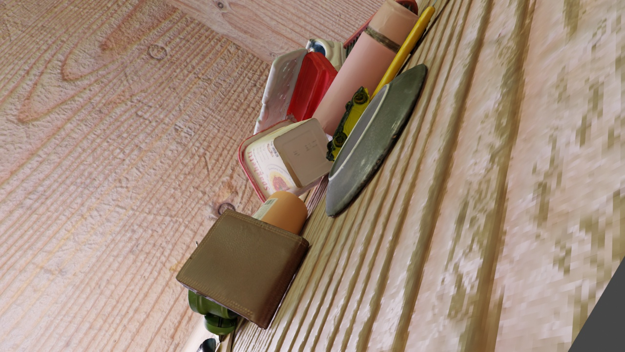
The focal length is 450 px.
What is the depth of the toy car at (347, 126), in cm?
57.2
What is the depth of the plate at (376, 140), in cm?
45.5
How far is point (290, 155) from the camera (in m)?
0.594
